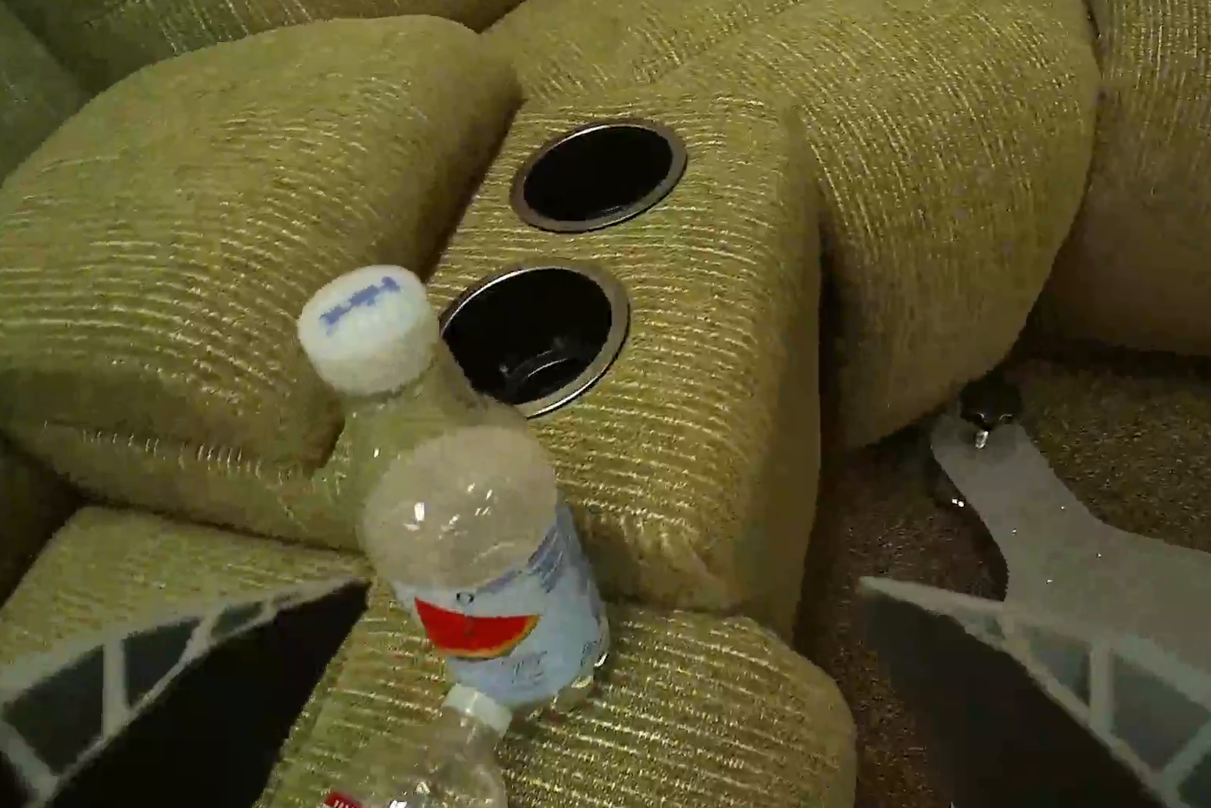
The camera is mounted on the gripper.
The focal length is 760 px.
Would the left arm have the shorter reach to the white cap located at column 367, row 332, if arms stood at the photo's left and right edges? yes
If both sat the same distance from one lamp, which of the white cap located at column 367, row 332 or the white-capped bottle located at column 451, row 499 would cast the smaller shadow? the white cap
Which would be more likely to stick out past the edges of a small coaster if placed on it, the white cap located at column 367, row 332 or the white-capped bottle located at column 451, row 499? the white-capped bottle
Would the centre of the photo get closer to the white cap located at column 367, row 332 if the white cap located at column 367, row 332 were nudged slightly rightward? yes
